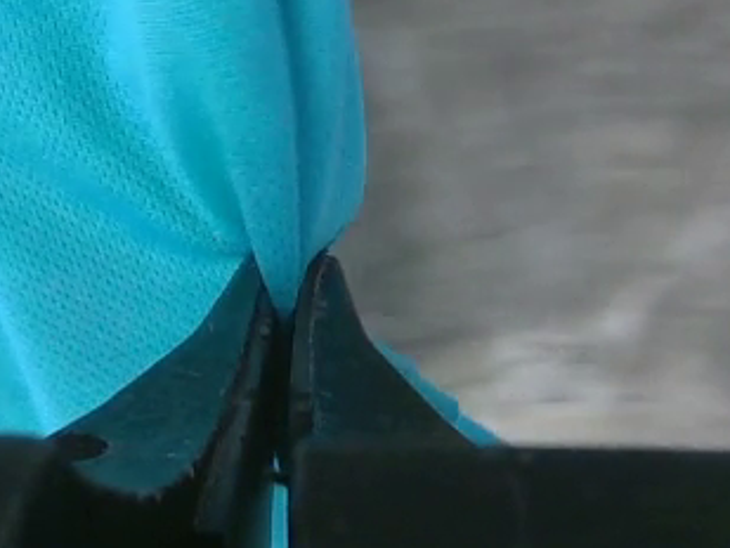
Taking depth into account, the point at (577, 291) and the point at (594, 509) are 0.19 m apart.
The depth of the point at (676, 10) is 0.19 m.
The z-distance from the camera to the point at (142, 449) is 0.07 m.
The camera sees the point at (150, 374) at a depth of 0.10 m.
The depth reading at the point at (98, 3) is 0.16 m.
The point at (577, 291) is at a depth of 0.22 m.
